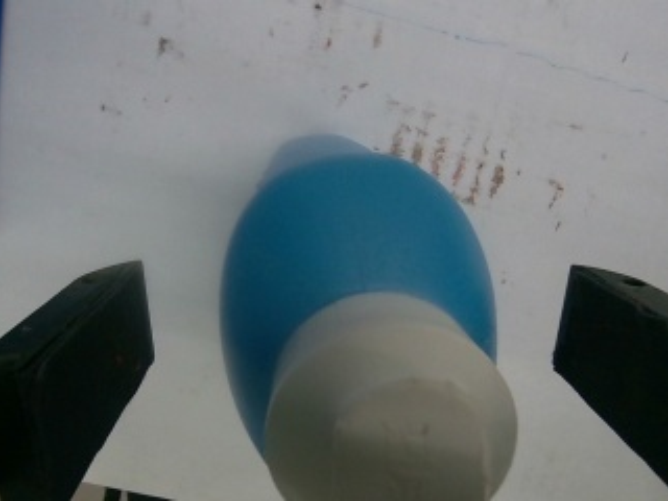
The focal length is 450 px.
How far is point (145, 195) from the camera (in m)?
0.234
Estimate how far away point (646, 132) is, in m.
0.234
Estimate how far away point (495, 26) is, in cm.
21.9
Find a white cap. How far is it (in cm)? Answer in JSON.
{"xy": [391, 416], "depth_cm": 4.7}
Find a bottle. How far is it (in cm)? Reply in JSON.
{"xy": [372, 395], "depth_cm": 4.7}
